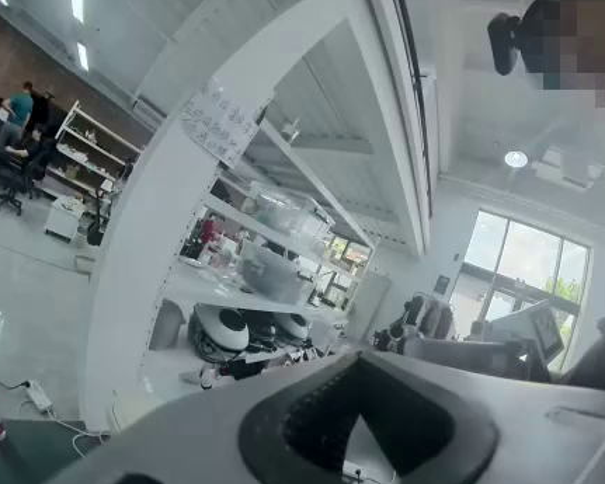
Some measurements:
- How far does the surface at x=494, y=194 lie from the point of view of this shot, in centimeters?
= 412.4
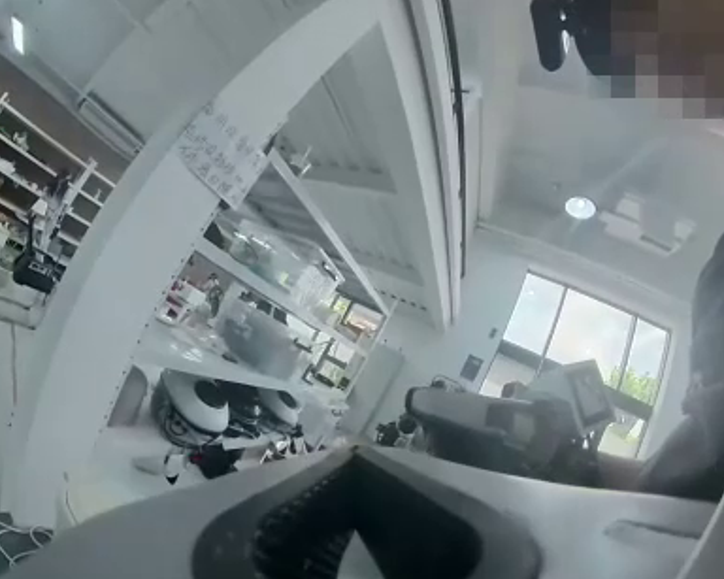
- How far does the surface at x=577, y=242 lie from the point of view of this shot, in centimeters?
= 512.7
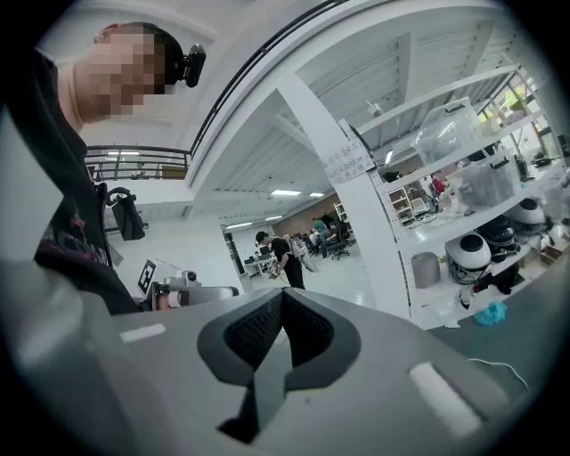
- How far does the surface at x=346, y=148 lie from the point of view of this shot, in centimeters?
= 73.4
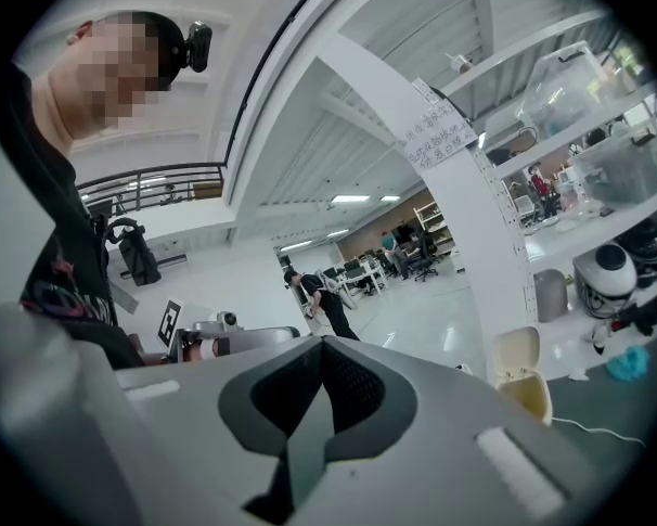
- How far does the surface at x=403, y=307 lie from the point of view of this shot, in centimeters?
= 320.6
